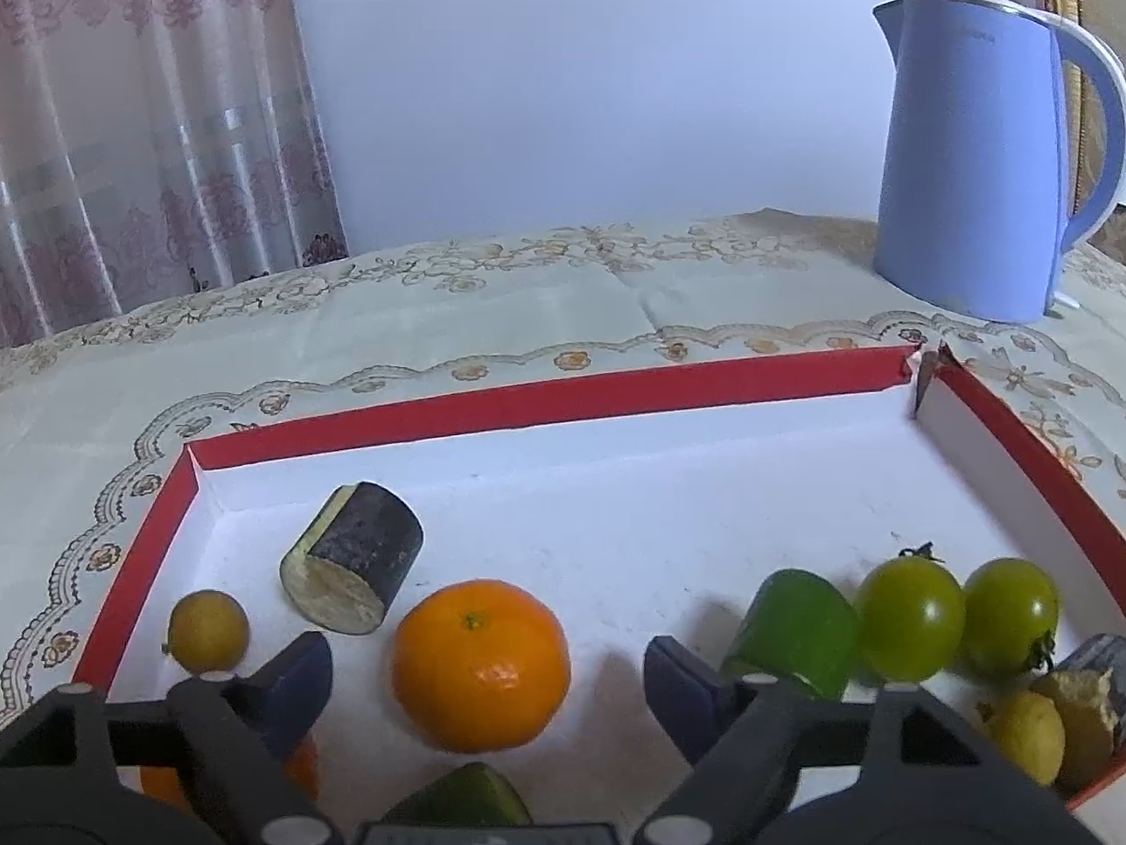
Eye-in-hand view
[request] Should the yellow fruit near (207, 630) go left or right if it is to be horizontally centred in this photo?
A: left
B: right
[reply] B
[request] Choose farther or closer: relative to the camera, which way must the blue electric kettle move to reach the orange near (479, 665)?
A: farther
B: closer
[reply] B
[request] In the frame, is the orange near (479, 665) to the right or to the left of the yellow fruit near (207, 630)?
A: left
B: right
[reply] B
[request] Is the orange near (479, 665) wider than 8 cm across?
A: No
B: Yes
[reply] A
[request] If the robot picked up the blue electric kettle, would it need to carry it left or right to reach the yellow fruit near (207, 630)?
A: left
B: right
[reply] A
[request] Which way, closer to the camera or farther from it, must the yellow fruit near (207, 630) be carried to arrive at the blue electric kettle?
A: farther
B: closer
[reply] A
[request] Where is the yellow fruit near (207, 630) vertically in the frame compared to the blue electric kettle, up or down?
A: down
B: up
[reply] A
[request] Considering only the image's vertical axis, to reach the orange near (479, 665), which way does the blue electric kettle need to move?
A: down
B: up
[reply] A
